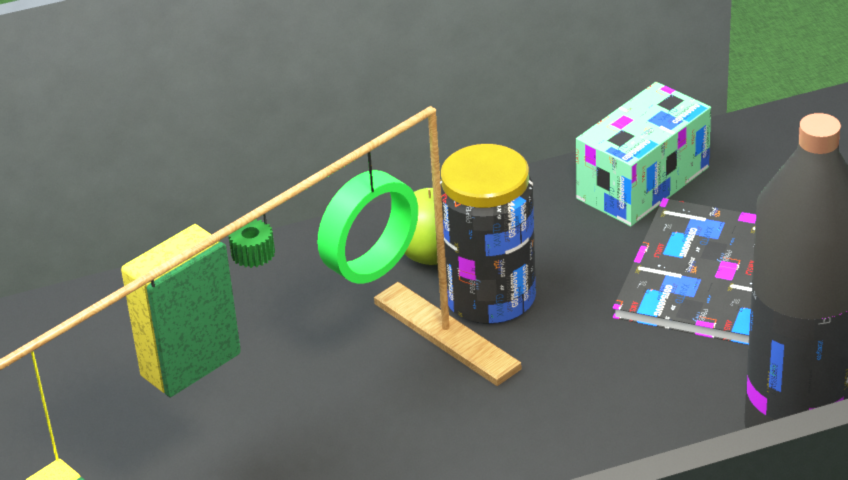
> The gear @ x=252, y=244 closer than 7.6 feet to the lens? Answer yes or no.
Yes.
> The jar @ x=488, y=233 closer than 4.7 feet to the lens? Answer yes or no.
No.
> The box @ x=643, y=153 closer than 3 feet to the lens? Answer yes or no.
No.
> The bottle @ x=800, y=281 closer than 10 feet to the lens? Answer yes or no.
Yes.
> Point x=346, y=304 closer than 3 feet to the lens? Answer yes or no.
No.
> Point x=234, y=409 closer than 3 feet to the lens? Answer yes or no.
No.
